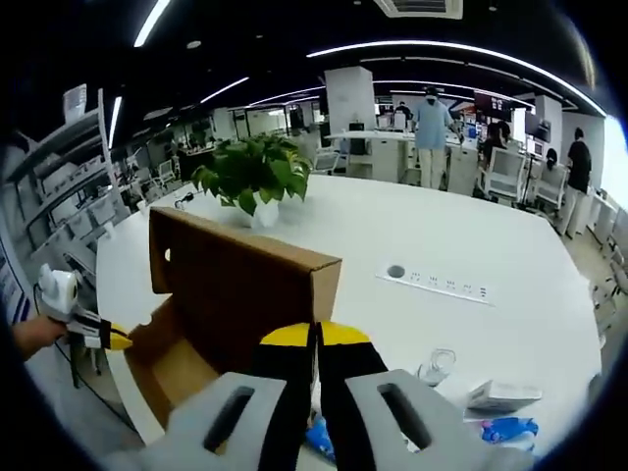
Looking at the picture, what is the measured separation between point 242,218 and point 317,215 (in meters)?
0.256

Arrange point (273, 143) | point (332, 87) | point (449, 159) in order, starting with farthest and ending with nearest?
point (332, 87)
point (449, 159)
point (273, 143)

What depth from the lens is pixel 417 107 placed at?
1.975 meters

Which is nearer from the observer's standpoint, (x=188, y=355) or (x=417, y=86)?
(x=188, y=355)

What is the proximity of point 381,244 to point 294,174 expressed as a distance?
325 mm

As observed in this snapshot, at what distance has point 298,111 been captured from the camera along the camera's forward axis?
5.308 metres

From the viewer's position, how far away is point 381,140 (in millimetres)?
2706

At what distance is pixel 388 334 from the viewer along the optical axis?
11.80 inches

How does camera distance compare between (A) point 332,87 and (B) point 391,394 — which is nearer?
(B) point 391,394

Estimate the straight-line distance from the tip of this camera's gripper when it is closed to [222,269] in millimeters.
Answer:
124

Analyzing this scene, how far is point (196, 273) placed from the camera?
0.741 feet

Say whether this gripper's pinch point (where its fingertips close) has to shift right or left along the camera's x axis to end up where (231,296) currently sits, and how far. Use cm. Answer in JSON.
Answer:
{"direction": "left", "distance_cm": 9.6}

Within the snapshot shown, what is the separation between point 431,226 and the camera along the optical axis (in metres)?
0.559

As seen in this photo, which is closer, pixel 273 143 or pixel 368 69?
pixel 273 143

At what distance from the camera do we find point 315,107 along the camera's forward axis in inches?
205.97

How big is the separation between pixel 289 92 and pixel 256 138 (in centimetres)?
592.8

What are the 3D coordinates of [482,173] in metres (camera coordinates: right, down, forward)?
(1.970, -0.690, 1.778)

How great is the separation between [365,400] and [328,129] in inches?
236.75

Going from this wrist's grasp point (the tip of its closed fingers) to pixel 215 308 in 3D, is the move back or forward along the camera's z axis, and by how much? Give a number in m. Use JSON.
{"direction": "forward", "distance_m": 0.087}

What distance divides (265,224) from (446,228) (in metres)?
0.580

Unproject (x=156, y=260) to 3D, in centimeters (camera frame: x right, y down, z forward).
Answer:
(-26.2, 4.8, 26.5)

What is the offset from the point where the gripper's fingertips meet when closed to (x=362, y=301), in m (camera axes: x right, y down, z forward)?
(0.078, 0.078, 0.242)

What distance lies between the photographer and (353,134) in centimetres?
320.7

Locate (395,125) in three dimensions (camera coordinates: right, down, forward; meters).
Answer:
(2.049, -2.708, 4.476)

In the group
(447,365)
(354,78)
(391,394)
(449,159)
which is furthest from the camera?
(354,78)

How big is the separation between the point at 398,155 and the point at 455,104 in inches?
154.74

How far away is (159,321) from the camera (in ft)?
0.876
